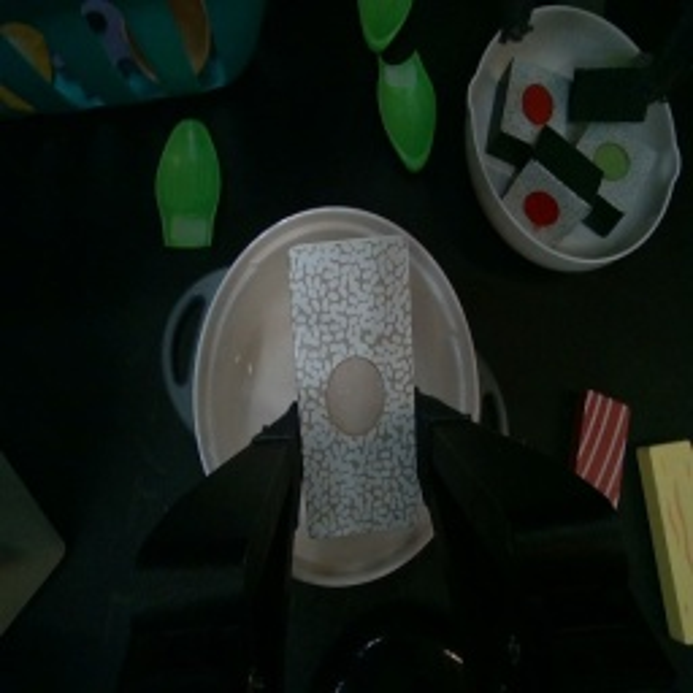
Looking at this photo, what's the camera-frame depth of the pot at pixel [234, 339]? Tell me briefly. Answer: It's about 8.1 inches away.
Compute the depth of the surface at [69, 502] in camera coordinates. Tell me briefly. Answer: Roughly 9.0 inches.
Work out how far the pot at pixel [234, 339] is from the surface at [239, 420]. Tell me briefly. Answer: My estimate is 1.3 inches.
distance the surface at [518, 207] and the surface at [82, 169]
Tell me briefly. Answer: Around 10.5 inches, point to point.
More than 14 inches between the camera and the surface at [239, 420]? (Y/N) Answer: N
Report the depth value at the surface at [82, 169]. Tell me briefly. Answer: The camera is 10.0 inches from the surface at [82, 169].
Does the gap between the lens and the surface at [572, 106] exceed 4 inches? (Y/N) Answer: Y
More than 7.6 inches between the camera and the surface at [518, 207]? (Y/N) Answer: Y
